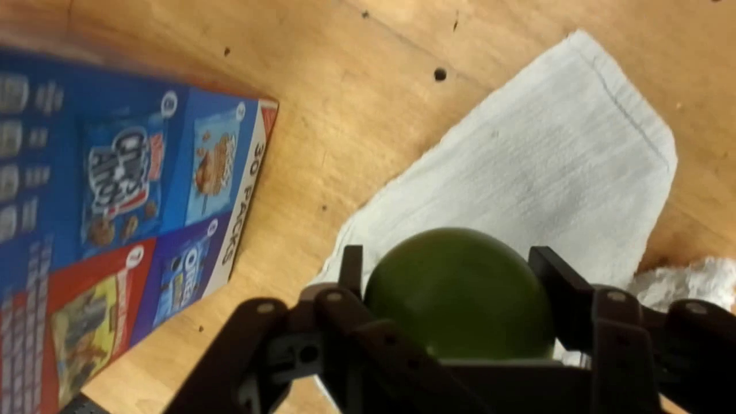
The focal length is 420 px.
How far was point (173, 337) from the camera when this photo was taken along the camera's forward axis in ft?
1.31

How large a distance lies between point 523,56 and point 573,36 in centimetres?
3.3

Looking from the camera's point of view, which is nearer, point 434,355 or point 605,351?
point 605,351

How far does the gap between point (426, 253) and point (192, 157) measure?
0.512ft

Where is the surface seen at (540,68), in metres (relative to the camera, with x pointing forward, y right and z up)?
(0.291, 0.118, 0.098)

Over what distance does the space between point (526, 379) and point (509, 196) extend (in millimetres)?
237

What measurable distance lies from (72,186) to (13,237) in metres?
0.03

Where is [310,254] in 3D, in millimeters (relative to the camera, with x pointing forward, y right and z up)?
(355, -50, -38)

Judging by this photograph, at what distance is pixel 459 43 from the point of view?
0.981ft

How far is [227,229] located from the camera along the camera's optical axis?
12.53 inches

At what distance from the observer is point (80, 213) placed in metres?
0.17

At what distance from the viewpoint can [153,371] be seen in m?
0.41

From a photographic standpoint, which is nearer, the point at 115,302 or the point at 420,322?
the point at 420,322

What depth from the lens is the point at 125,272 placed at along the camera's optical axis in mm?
216

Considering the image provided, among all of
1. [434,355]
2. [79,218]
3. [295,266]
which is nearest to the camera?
[434,355]

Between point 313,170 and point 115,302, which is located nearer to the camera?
point 115,302

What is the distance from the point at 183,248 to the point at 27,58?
0.508 ft

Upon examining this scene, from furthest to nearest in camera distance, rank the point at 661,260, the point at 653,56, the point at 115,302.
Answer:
the point at 661,260, the point at 653,56, the point at 115,302

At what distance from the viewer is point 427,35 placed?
0.30 m

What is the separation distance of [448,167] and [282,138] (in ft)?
0.44

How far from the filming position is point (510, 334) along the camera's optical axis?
124 millimetres

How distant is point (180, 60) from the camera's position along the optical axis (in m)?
0.34

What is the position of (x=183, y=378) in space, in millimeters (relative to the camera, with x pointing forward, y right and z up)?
(407, -180, -163)
